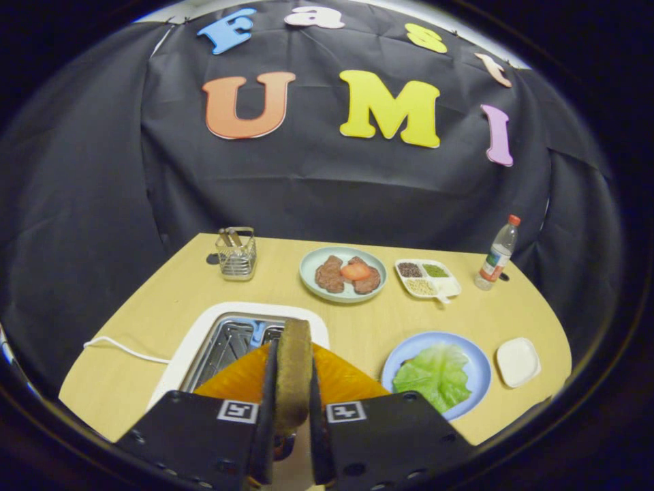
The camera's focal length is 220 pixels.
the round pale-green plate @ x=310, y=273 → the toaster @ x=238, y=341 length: 33.4 cm
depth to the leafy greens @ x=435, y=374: 23.8 cm
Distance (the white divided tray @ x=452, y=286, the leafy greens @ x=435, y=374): 29.8 cm
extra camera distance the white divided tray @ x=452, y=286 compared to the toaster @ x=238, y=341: 30.8 cm
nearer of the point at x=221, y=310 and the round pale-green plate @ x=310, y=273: the point at x=221, y=310
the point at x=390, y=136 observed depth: 63.4 cm
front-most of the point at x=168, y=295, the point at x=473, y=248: the point at x=168, y=295
